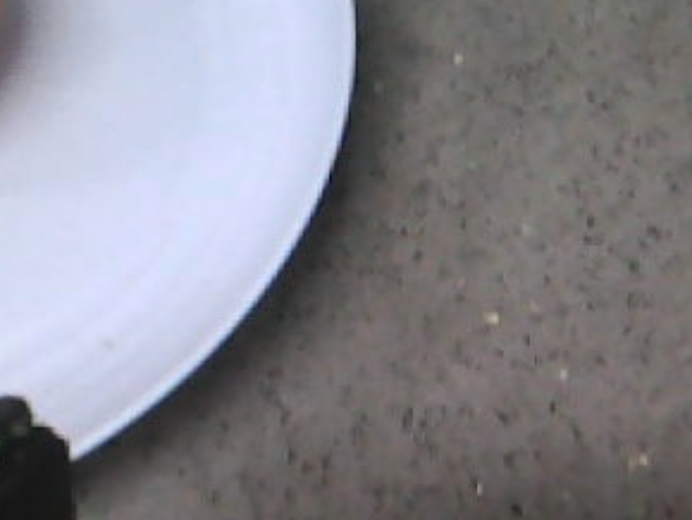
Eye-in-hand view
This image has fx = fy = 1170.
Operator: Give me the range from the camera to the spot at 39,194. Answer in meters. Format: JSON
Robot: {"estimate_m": 0.278}
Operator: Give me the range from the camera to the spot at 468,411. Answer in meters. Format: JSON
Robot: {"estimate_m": 0.263}
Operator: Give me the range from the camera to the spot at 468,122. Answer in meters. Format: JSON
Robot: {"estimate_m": 0.290}
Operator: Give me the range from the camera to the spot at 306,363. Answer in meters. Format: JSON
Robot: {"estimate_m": 0.267}
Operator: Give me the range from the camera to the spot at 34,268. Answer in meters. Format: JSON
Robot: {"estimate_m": 0.271}
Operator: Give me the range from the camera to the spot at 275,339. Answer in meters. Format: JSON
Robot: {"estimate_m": 0.269}
